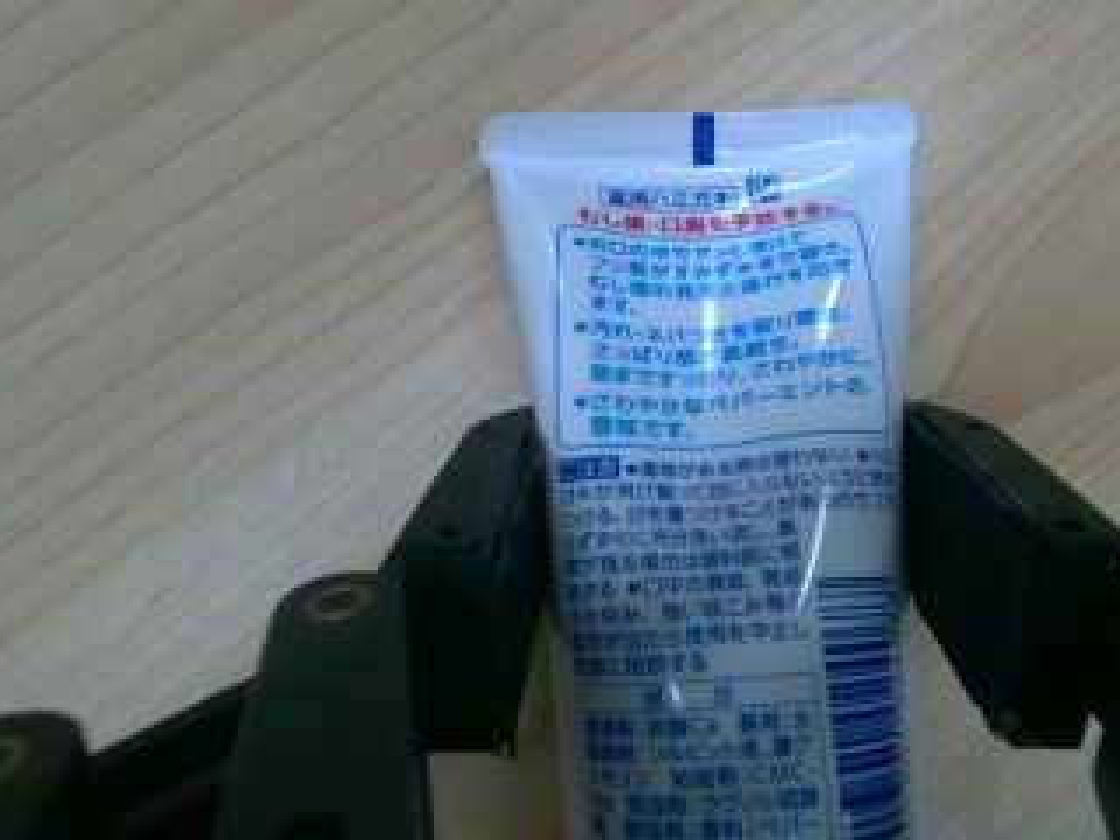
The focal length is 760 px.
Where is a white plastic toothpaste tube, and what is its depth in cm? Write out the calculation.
Pixel: (708, 229)
Endpoints: (551, 472), (897, 472)
Apparent size = 897 − 551 = 346 px
Actual size ≈ 4.0 cm
Depth = focal length × actual size / apparent size = 760 × 4.0 / 346 = 8.8 cm
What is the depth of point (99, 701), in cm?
10.7
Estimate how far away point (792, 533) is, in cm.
8.3
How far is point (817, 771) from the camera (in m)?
0.080
